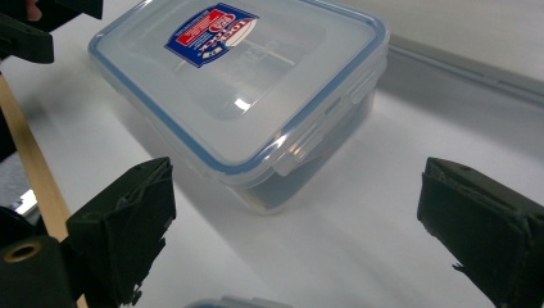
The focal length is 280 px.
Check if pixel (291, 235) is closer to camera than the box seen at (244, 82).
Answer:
no
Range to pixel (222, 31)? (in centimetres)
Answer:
17
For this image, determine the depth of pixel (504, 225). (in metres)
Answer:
0.06
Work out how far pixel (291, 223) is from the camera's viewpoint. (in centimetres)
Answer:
17
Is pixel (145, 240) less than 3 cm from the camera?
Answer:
no
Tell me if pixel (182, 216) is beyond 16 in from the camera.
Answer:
no
